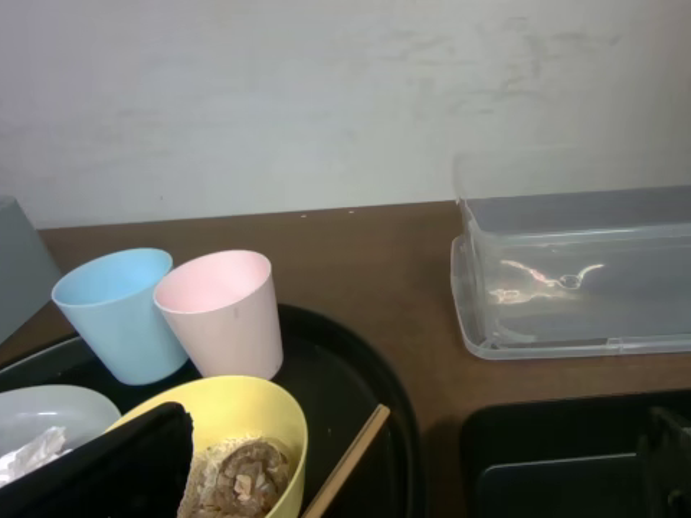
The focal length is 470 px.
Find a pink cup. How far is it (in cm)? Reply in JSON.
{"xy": [206, 321], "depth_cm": 28.8}
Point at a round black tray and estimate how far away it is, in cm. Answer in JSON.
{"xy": [334, 374], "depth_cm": 33.8}
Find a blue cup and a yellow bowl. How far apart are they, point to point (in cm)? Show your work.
Blue cup: at (114, 278), depth ≈ 35.9 cm
Yellow bowl: at (238, 407), depth ≈ 28.4 cm
Difference in the image plane ≈ 14.6 cm
Depth difference = 35.9 - 28.4 = 7.5 cm
Total distance = √(difference in the image plane² + depth difference²) = √(14.6² + 7.5²) = 16.4 cm
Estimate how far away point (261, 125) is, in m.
0.586
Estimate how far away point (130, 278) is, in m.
0.363
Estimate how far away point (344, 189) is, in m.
0.628
